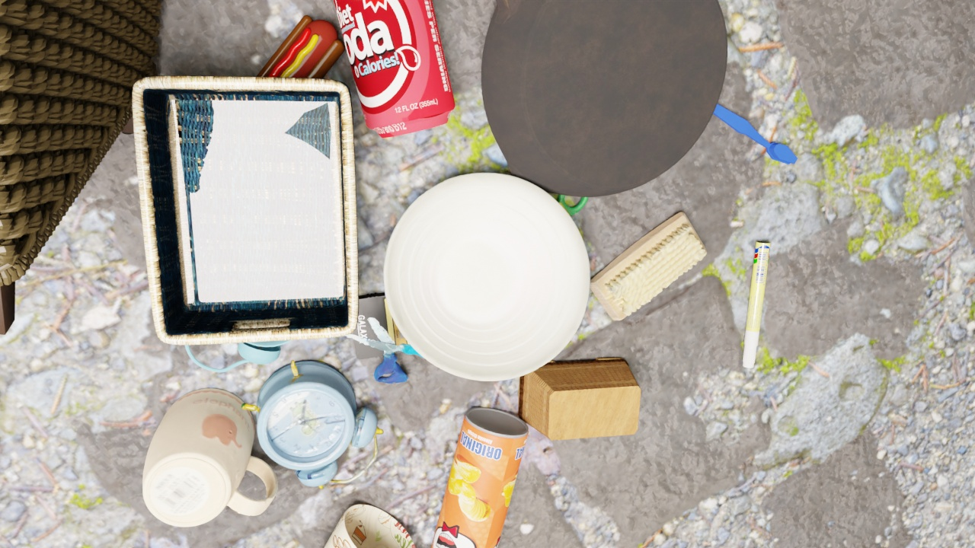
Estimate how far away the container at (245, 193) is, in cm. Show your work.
Edge pixels: (245, 76), (245, 342)
Real span parallel to the image plane ≈ 19.9 cm
Span in the image = 342 - 76 = 266 px
Focal length ≈ 700 px
Distance = focal length · real span / span in the image = 700 · 19.9 / 266 = 52.4 cm
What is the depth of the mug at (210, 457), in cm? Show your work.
Edge pixels: (207, 388), (207, 522)
Real span parallel to the image plane ≈ 11.2 cm
Span in the image = 522 - 388 = 134 px
Distance = focal length · real span / span in the image = 700 · 11.2 / 134 = 58.5 cm
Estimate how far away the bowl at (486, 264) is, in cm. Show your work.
Edge pixels: (486, 173), (486, 381)
Real span parallel to the image plane ≈ 18.2 cm
Span in the image = 381 - 173 = 208 px
Distance = focal length · real span / span in the image = 700 · 18.2 / 208 = 61.2 cm
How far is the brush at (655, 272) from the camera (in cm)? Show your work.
Edge pixels: (601, 305), (694, 229)
Real span parallel to the image plane ≈ 11.5 cm
Span in the image = √((694 - 601)² + (305 - 229)²) = 120 px
Distance = focal length · real span / span in the image = 700 · 11.5 / 120 = 67.1 cm
